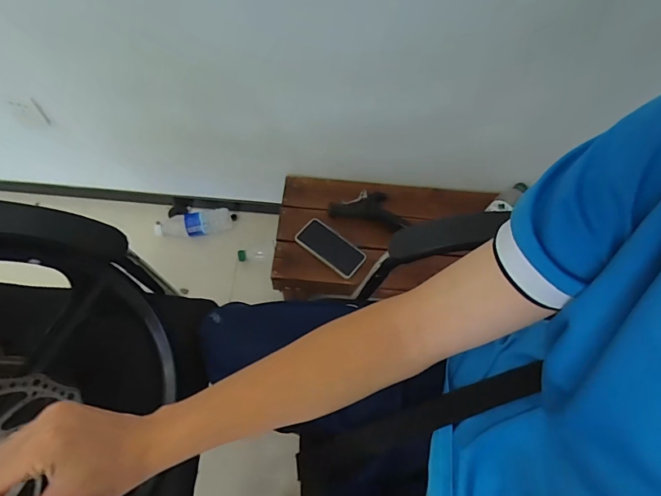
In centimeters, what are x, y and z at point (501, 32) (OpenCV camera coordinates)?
(23.7, -29.8, 56.9)

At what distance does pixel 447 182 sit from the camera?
1.017m

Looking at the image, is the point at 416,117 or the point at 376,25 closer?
the point at 376,25

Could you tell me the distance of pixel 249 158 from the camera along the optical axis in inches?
38.75

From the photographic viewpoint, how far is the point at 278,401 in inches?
13.95

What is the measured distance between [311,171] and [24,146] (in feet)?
2.325

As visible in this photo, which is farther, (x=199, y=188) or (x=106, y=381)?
(x=199, y=188)

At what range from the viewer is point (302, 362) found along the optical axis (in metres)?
0.354

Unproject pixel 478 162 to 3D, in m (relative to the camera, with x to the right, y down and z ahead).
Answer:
(0.329, -0.190, 0.914)

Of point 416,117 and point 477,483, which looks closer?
point 477,483

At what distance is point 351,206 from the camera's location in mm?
1000

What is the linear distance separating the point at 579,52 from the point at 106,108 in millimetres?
898

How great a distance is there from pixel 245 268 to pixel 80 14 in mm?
654

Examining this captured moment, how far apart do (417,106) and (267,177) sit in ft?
1.555

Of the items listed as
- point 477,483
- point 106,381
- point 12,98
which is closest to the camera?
point 477,483

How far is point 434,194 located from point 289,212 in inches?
14.41

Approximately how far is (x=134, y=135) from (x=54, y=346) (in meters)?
0.585

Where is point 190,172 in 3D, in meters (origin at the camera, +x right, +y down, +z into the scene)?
(-0.362, -0.196, 1.064)

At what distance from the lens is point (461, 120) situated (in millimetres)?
768

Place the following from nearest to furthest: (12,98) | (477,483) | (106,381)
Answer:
(477,483) < (106,381) < (12,98)

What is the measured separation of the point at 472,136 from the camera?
32.50 inches

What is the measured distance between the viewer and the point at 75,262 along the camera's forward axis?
0.446 meters

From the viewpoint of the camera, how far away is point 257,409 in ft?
1.152
